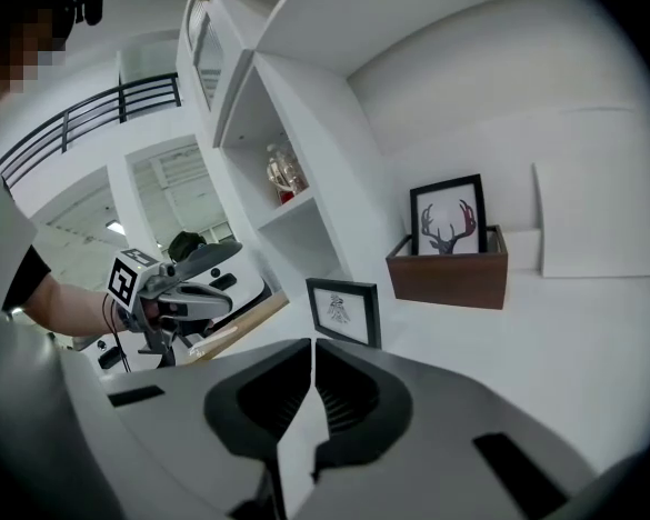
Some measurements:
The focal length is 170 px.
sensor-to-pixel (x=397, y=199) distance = 35.7 cm.
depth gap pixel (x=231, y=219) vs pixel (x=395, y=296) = 101.6 cm.
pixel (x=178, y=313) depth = 17.6 cm.
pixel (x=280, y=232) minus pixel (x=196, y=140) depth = -91.7 cm.
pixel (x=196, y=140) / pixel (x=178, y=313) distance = 227.7 cm.
